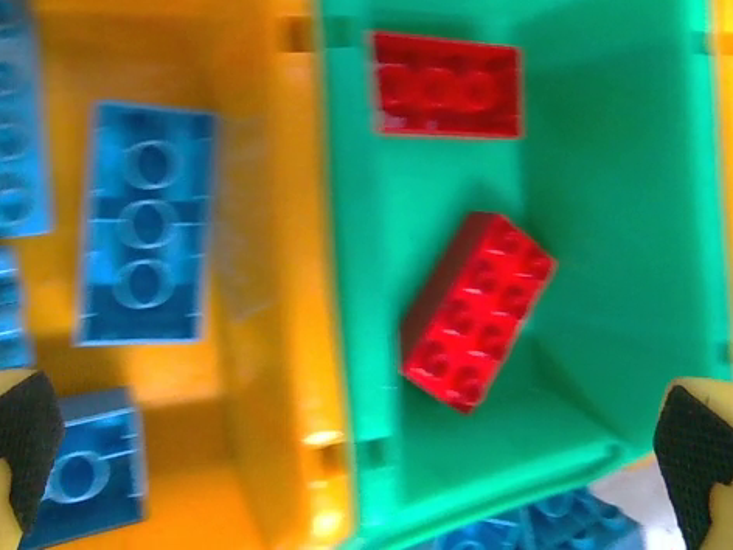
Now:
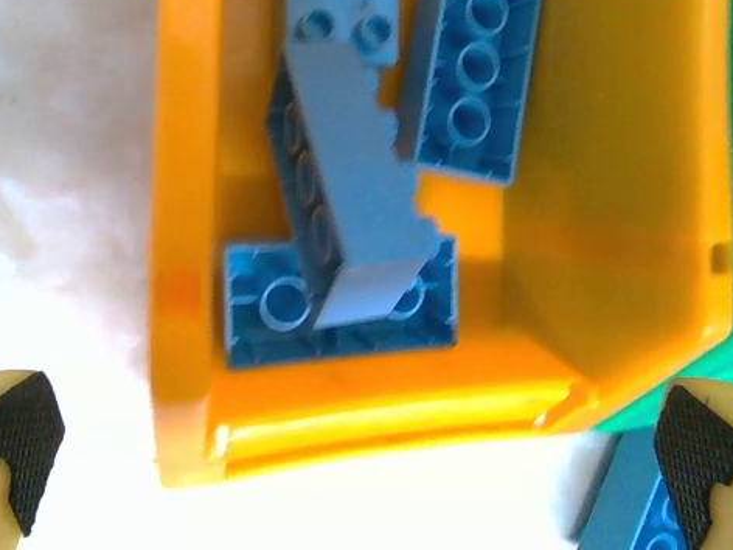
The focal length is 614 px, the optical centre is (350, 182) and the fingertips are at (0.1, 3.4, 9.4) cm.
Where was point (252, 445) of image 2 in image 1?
out of view
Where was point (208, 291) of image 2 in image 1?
out of view
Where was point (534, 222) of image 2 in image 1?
[235, 374]
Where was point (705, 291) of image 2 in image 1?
[308, 493]
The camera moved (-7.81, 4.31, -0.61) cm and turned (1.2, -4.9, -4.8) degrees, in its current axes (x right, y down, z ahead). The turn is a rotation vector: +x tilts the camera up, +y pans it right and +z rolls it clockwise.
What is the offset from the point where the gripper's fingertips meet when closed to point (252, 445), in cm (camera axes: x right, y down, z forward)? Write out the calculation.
Match in image 1: out of view, so can't triangulate
Estimated depth ~ 13.4 cm
Right of the camera = (x - centre x) * depth / focal length = (252 - 350) * 13.4 / 614 = -2.1 cm
Down from the camera = (y - centre y) * depth / focal length = (445 - 182) * 13.4 / 614 = 5.7 cm
From the fingertips = (right, down, depth) - fingertips = (-2.1, 5.7, 13.4) - (0.1, 3.4, 9.4) = (-2.2, 2.3, 4.0) cm
Between the fingers? no
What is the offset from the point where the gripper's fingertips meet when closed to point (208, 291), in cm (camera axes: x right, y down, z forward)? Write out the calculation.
Match in image 1: out of view, so can't triangulate
Estimated depth ~ 9.8 cm
Right of the camera = (x - centre x) * depth / focal length = (208 - 350) * 9.8 / 614 = -2.3 cm
Down from the camera = (y - centre y) * depth / focal length = (291 - 182) * 9.8 / 614 = 1.7 cm
From the fingertips = (right, down, depth) - fingertips = (-2.3, 1.7, 9.8) - (0.1, 3.4, 9.4) = (-2.4, -1.7, 0.4) cm
Between the fingers? maybe
